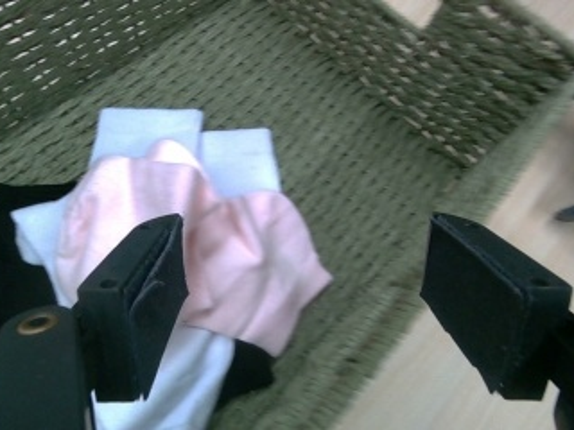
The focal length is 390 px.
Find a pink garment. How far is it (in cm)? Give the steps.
Pixel: (257, 275)
Edges: (68, 205), (331, 278)
Apparent span = sqrt((331 - 68)^2 + (278 - 205)^2) = 273 px
Actual span ≈ 15.6 cm
Distance from the camera = focal length * actual span / apparent span = 390 * 15.6 / 273 = 22.3 cm
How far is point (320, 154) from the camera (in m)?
0.286
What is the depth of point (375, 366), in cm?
13.0
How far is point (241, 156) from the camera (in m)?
0.267
